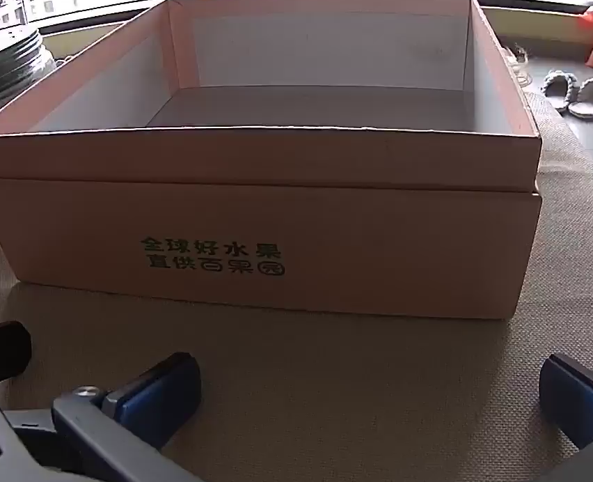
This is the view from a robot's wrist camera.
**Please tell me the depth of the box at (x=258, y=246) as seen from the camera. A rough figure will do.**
17 cm.

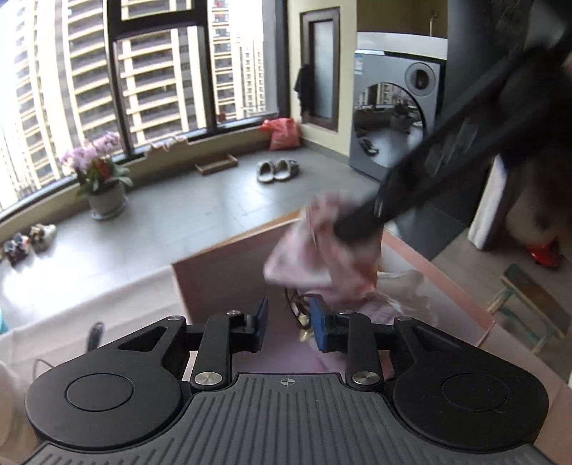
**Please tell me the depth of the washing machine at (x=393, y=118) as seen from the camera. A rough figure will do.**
134 cm.

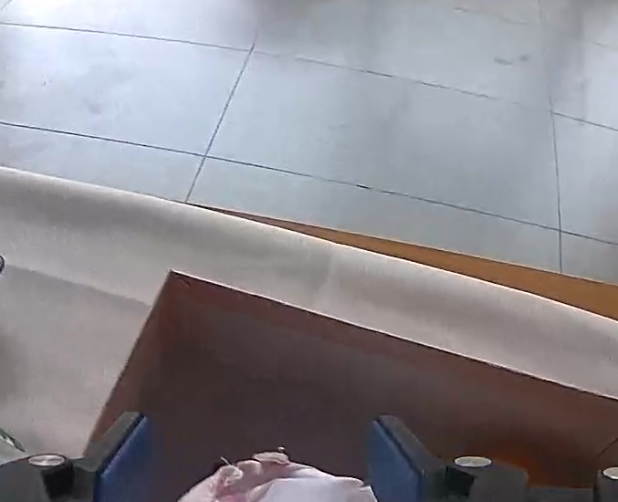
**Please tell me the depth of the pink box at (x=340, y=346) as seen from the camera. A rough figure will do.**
26 cm.

